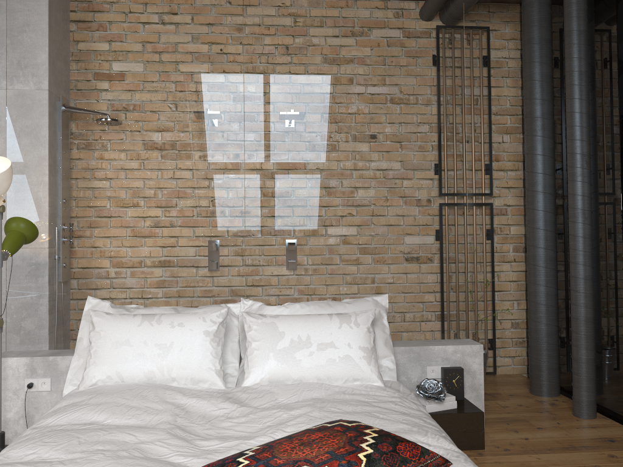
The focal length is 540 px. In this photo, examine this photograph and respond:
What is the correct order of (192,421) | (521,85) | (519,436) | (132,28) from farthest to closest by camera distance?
(521,85), (132,28), (519,436), (192,421)

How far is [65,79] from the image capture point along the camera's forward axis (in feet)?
10.7

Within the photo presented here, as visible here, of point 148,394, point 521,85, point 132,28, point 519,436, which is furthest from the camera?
point 521,85

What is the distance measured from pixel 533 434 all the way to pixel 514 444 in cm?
22

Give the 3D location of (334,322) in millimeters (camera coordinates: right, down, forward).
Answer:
(120, 467, 2826)

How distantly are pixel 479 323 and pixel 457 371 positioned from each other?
1422 mm

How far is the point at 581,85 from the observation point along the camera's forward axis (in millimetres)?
3388

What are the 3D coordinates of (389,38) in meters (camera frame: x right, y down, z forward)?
(0.50, -1.24, 3.42)

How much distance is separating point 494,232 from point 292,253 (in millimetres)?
2056

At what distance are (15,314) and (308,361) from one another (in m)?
1.82

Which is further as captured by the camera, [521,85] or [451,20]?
[521,85]

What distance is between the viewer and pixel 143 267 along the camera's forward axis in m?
3.26

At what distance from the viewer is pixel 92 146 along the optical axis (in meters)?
3.26

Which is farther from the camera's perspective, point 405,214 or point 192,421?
point 405,214

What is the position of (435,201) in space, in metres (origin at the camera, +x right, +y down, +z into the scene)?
(0.79, -0.20, 3.42)

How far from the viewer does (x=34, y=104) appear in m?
3.23

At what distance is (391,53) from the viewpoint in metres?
3.42

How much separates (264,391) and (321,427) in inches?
36.2

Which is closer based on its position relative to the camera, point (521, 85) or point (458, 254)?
point (458, 254)

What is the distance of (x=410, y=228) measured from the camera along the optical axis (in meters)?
3.40

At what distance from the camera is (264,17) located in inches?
132

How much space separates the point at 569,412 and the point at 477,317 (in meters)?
1.09

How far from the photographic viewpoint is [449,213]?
11.2ft
